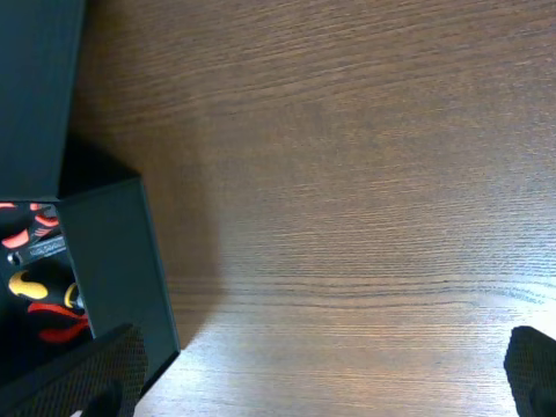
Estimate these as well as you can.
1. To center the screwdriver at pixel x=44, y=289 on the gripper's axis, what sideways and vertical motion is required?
Left by 26.2 centimetres; down by 14.1 centimetres.
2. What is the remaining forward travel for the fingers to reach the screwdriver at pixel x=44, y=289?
20.9 centimetres.
